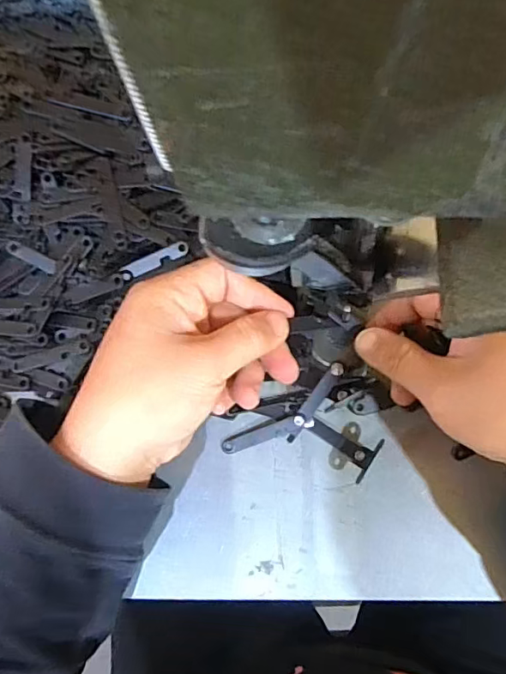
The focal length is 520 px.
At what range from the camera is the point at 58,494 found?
231 mm

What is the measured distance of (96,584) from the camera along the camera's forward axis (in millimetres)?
251

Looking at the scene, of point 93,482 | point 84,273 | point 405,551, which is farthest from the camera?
point 84,273

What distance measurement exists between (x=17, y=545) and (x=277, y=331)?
0.15 m

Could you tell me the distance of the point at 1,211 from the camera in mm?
348

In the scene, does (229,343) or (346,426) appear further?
(346,426)

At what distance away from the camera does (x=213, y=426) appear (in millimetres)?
313

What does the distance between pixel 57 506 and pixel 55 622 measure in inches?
2.31

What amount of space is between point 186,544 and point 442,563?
0.491 feet

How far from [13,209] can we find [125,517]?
203 mm

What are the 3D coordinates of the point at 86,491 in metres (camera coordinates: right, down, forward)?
(-0.073, 0.070, 0.234)

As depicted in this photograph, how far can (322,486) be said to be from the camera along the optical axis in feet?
0.98

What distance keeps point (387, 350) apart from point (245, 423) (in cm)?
9.9

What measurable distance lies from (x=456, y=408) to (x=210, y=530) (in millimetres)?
161

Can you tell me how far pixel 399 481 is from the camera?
29.6cm

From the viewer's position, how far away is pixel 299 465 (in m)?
0.30

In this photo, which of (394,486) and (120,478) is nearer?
(120,478)

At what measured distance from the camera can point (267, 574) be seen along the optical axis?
28.8 cm

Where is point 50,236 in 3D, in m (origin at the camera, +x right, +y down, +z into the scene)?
(-0.118, -0.056, 0.337)

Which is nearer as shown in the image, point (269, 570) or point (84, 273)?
point (269, 570)

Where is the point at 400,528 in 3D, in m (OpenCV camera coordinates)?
(0.087, 0.114, 0.289)

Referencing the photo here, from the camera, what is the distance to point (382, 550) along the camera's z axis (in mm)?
287

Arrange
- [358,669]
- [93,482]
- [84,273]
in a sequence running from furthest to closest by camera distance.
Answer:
[358,669], [84,273], [93,482]
